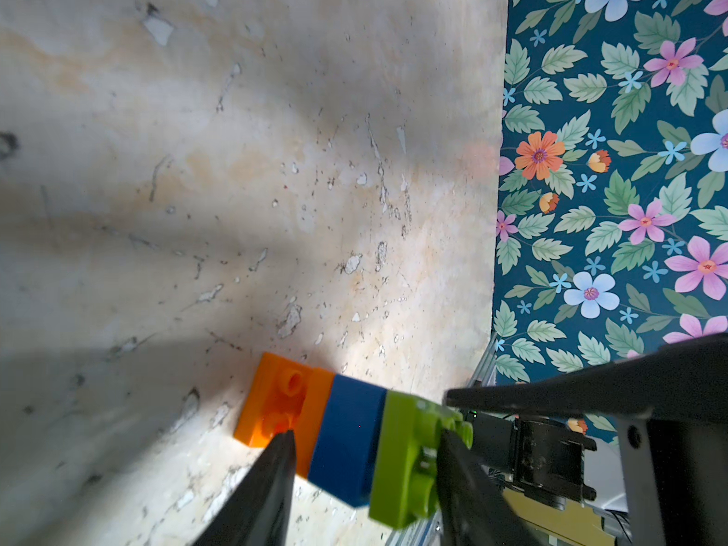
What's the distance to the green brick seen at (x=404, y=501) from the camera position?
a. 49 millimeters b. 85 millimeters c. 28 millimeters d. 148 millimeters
b
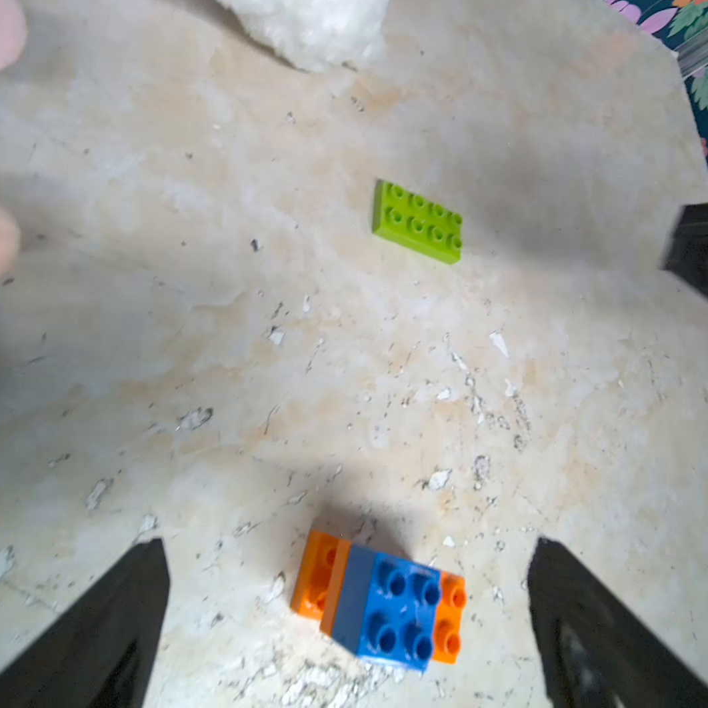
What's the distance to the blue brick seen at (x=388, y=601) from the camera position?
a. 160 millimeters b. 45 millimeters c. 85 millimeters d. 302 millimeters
a
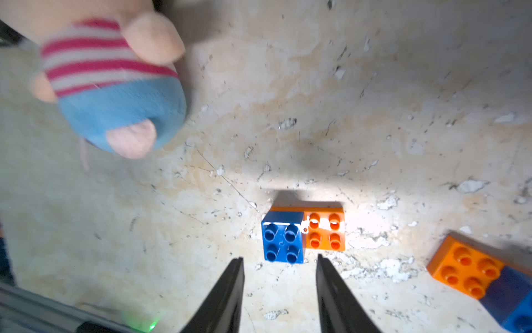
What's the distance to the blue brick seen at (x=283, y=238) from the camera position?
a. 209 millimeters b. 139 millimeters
b
